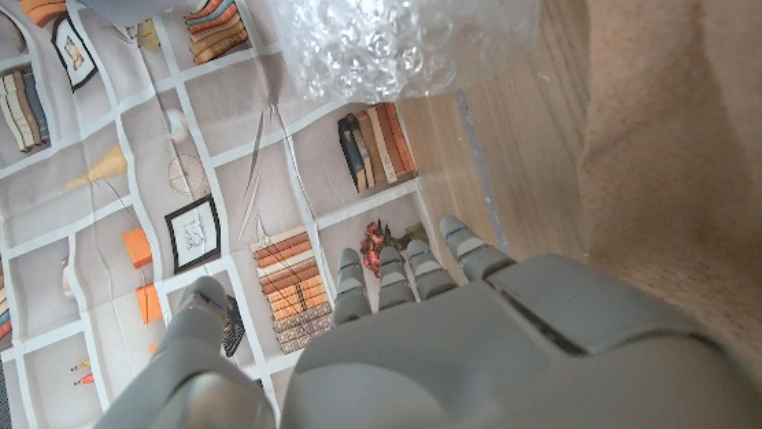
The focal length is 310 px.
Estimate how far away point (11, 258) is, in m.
0.60
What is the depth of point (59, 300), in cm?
58.5
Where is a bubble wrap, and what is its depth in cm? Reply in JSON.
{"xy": [392, 34], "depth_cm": 10.3}
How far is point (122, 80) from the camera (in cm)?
57.2
